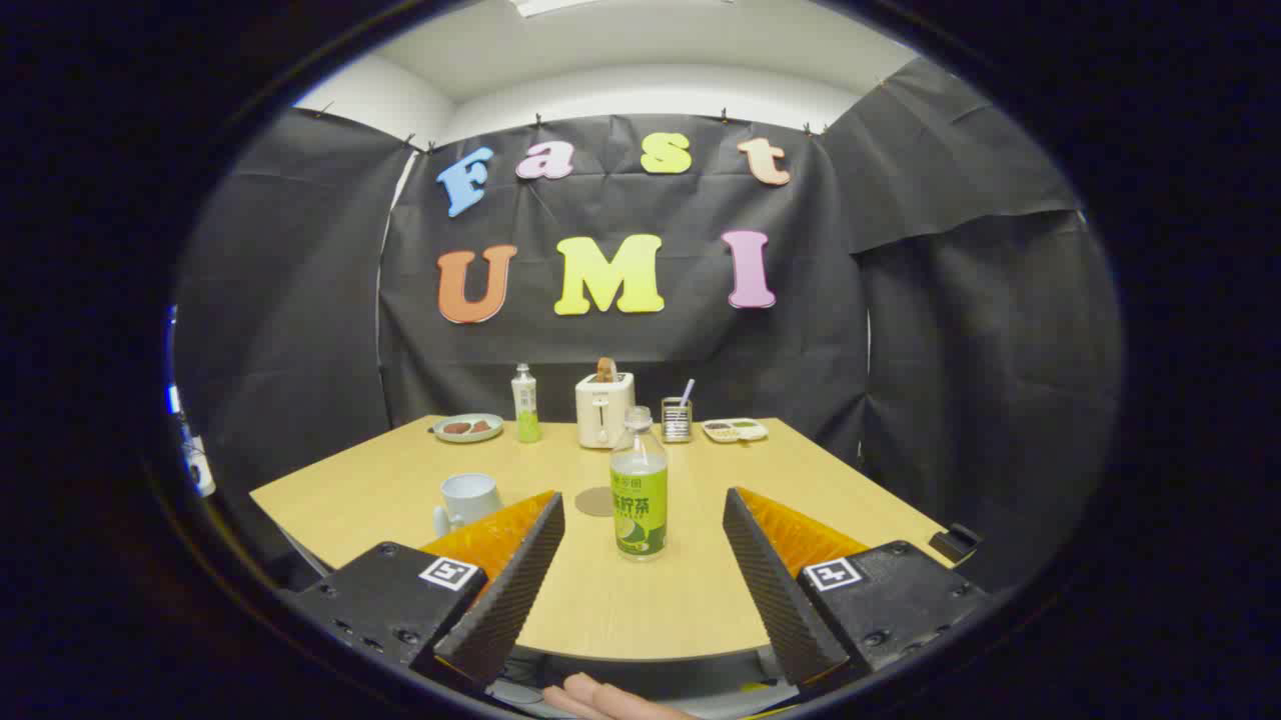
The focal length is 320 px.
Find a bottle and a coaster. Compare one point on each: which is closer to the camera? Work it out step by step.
Bottle: at (637, 458), depth ≈ 30.7 cm
Coaster: at (593, 501), depth ≈ 46.6 cm
Comparison: 30.7 < 46.6
Closer: bottle
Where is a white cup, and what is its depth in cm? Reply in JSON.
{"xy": [473, 483], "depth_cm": 35.3}
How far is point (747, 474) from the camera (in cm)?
54.9
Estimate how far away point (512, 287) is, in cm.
95.9
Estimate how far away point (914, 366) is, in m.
0.730
